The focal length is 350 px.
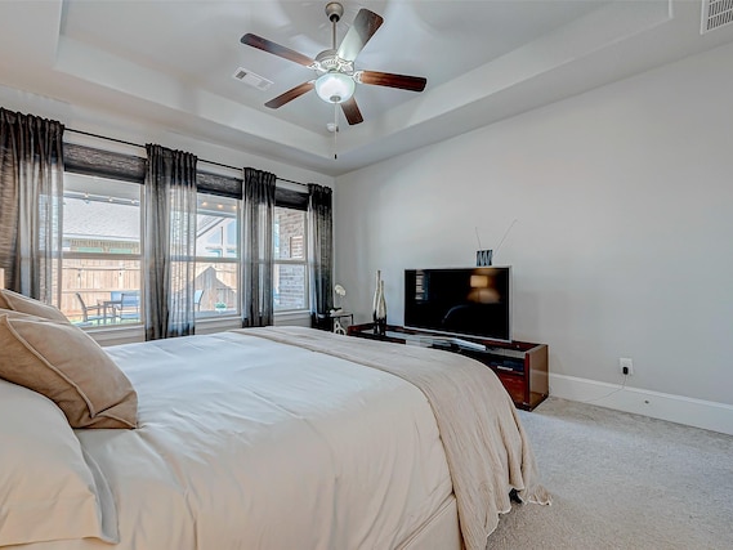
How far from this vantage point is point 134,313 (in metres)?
3.50

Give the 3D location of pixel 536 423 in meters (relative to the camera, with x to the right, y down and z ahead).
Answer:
(1.30, 1.14, 2.70)

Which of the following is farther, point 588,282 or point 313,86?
point 588,282

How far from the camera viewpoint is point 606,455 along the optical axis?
87.4 inches

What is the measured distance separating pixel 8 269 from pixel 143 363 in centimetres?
210

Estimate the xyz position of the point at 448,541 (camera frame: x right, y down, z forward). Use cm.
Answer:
(30, 96, 126)

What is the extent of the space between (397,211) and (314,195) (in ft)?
4.13

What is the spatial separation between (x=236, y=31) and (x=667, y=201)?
3610 millimetres

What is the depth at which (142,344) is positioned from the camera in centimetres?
210

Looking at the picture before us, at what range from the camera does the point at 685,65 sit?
2722mm

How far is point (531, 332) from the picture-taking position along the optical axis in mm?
3461

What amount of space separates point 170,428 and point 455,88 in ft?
11.6

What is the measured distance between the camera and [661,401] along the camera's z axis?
9.07ft

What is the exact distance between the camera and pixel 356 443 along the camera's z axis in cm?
103

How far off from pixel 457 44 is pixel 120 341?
4070 mm

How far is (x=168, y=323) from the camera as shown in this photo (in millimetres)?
3500

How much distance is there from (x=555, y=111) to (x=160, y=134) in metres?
3.96

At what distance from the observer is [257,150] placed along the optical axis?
4217 millimetres

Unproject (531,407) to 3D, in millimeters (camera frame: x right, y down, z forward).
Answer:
(1381, 1115, 2950)

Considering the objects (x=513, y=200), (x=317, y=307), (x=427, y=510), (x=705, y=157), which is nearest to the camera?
(x=427, y=510)

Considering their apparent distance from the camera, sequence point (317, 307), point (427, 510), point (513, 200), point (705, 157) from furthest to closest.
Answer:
1. point (317, 307)
2. point (513, 200)
3. point (705, 157)
4. point (427, 510)

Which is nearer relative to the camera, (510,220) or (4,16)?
(4,16)

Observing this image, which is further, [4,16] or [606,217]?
[606,217]
